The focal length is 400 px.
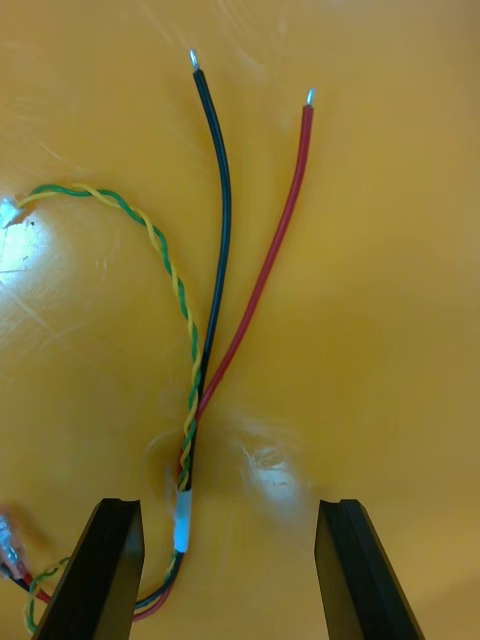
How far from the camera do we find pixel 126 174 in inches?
3.18

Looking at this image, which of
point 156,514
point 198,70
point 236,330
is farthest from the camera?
point 156,514

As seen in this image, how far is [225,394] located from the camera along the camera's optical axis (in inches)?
3.98

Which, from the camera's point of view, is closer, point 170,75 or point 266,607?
point 170,75

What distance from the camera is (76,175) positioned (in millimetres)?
81

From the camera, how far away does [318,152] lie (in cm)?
7.8

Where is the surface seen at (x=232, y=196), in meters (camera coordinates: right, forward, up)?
(0.000, 0.082, 0.026)

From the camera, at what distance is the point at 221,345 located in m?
0.095

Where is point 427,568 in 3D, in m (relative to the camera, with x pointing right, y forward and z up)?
(0.063, 0.126, -0.080)

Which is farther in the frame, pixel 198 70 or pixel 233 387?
pixel 233 387

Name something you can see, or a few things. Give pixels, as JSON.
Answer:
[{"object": "red wire", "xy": [290, 211]}, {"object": "black wire", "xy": [223, 201]}]

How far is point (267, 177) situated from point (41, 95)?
4.6cm

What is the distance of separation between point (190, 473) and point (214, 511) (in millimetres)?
18

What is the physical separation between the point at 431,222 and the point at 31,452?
11.7 centimetres

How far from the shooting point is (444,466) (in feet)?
0.359

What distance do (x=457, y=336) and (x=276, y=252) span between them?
0.160ft

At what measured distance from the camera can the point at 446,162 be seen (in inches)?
3.09

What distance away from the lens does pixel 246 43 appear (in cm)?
7.1
